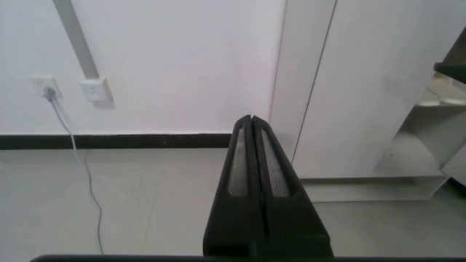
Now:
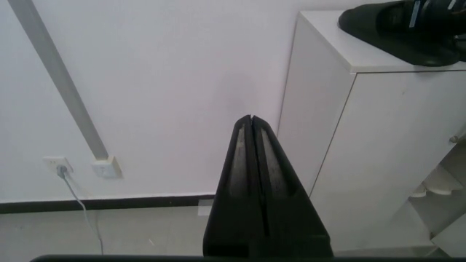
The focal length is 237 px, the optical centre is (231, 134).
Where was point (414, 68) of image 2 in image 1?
out of view
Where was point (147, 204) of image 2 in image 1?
[140, 143]
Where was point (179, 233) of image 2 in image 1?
[173, 172]
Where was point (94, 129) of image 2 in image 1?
[84, 38]
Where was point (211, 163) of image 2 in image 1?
[208, 90]
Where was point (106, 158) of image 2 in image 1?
[97, 78]
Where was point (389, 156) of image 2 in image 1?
[400, 10]
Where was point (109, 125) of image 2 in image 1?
[101, 34]
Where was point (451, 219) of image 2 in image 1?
[465, 138]
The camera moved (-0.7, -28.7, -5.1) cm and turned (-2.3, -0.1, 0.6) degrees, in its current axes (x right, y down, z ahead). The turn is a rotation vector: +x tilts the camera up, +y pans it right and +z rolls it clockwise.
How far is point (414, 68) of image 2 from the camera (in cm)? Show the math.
In image 1: out of view, so can't triangulate
Depth: about 32.8 cm
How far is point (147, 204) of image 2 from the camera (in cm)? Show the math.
In image 1: (140, 143)
Lens distortion: small
With the camera's turn undone = (140, 143) rotated by (2.3, 0.1, -0.6) degrees = (141, 134)
Shift in y = 134 - 204 = -70 px
Pixels from centre = 134 - 134 = 0 px
Depth = (focal length * move down - pixels from centre * move ahead) / shift = (237 * (-28.7) - 0 * (-5.1)) / (-70) = (-6801.9 - 0) / (-70) = -6801.9 / (-70) = 97.2 cm
